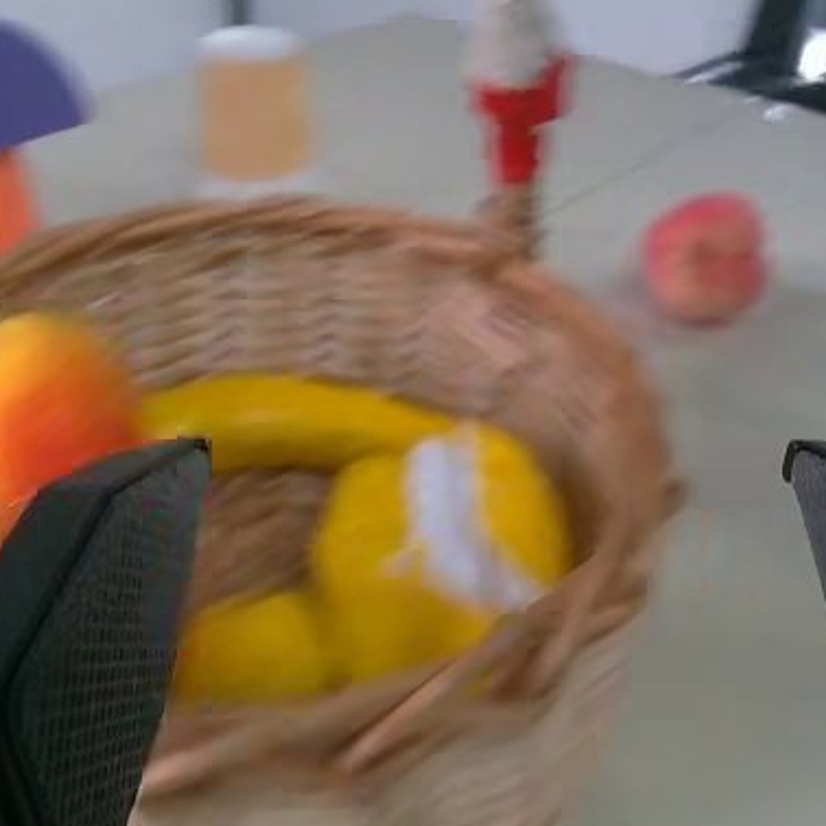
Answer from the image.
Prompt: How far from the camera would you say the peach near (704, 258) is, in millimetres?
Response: 393 mm.

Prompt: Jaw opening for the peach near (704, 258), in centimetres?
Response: Just about 5.8 cm.

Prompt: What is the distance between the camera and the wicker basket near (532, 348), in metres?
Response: Roughly 0.254 m from the viewpoint.

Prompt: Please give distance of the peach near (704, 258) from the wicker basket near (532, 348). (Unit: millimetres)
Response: Looks like 177 mm.

